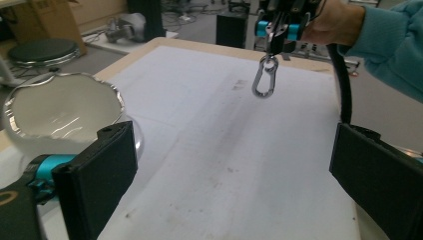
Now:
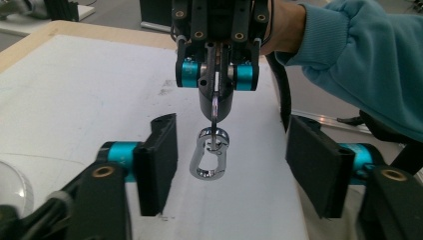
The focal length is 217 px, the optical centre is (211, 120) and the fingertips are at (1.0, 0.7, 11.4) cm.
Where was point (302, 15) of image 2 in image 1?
[361, 14]
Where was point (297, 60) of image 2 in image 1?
[355, 50]
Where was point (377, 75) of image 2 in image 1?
out of view
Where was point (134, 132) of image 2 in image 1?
[211, 112]
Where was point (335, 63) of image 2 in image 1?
[393, 55]
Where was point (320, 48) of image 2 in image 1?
[378, 41]
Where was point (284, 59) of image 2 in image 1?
[344, 51]
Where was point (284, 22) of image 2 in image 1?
[342, 17]
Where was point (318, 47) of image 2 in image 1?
[376, 40]
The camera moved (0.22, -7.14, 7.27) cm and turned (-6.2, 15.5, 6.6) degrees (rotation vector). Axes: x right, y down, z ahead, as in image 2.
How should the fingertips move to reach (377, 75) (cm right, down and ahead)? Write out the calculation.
Match in image 1: out of view, so can't triangulate
Depth by eye ≈ 22.0 cm
Right of the camera ≈ 17.0 cm
Down from the camera ≈ -4.6 cm
Offset = (right, down, depth) − fingertips = (17.0, -4.6, 22.0) − (1.0, 0.7, 11.4) = (16.0, -5.3, 10.6) cm
Would closing now pinch that exact spot? no
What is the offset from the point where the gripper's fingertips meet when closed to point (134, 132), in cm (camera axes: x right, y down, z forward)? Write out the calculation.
Match in image 1: (211, 112)
Lens distortion: small
With the camera's turn undone = (211, 112) rotated by (6.2, -15.5, -6.6) degrees = (148, 91)
Shift in y = 91 − 132 = -41 px
Pixels from centre = 91 − 120 = -29 px
Depth = (focal length × move down − pixels from centre × move ahead) ÷ shift = (217 × (-7.14) − (-29) × 7.27) ÷ (-41) = (-1549.38 − (-210.83)) ÷ (-41) = -1338.55 ÷ (-41) = 32.6 cm
Right of the camera = (x − centre x) × depth ÷ focal length = (134 − 211) × 32.6 ÷ 217 = -11.6 cm
Down from the camera = (y − centre y) × depth ÷ focal length = (132 − 120) × 32.6 ÷ 217 = 1.8 cm
Offset = (right, down, depth) − fingertips = (-11.6, 1.8, 32.6) − (1.0, 0.7, 11.4) = (-12.6, 1.1, 21.2) cm
Would closing now pinch that exact spot? no
